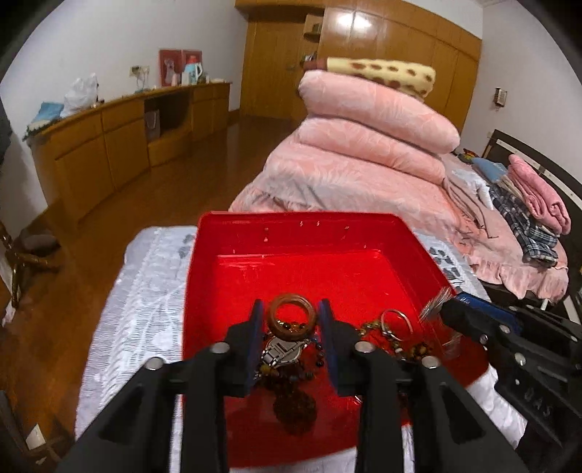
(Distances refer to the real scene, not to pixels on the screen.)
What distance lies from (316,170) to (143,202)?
1.088m

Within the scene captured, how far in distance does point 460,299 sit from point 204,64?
3158 millimetres

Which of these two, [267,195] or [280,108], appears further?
[280,108]

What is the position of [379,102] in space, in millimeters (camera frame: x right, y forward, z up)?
(303, 606, 501)

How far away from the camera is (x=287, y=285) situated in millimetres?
254

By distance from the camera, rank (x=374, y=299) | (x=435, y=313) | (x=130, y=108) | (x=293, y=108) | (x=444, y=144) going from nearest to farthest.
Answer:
1. (x=435, y=313)
2. (x=374, y=299)
3. (x=444, y=144)
4. (x=130, y=108)
5. (x=293, y=108)

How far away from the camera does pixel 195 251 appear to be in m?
0.183

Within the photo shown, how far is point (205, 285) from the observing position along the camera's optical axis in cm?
20.6

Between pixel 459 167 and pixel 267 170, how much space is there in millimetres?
1495

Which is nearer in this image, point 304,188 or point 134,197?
point 304,188

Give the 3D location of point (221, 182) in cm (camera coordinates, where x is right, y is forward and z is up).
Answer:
(-46.4, 139.7, 43.7)

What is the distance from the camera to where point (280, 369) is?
163 mm

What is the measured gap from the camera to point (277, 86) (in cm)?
284.9

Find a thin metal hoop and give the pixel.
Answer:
[397, 324]

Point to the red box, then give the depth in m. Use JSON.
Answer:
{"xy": [233, 233], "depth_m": 0.247}

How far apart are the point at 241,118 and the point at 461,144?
132.18 inches

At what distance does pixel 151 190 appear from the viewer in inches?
48.19

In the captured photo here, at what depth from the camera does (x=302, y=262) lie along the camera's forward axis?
28.2cm

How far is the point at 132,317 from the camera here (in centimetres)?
18.4

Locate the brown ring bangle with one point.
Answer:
(291, 317)
